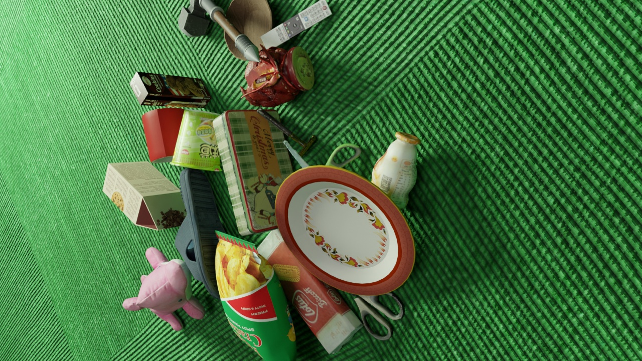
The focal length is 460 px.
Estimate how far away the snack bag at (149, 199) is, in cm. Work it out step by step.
Opposite edges: (109, 163), (180, 225)
Real size ≈ 20.2 cm
Size in pixels = √((180 − 109)² + (225 − 163)²) = 94 px
Depth = focal length × real size / size in pixels = 460 × 20.2 / 94 = 98.9 cm
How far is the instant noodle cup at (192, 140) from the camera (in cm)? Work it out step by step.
Opposite edges: (195, 110), (195, 168)
Real size ≈ 11.2 cm
Size in pixels = 168 − 110 = 58 px
Depth = focal length × real size / size in pixels = 460 × 11.2 / 58 = 88.8 cm
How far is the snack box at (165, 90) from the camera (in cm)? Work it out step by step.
Opposite edges: (130, 87), (209, 93)
Real size ≈ 14.9 cm
Size in pixels = √((209 − 130)² + (93 − 87)²) = 79 px
Depth = focal length × real size / size in pixels = 460 × 14.9 / 79 = 86.8 cm
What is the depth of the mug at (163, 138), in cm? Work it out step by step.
Opposite edges: (163, 108), (163, 162)
Real size ≈ 11.1 cm
Size in pixels = 162 − 108 = 54 px
Depth = focal length × real size / size in pixels = 460 × 11.1 / 54 = 94.6 cm
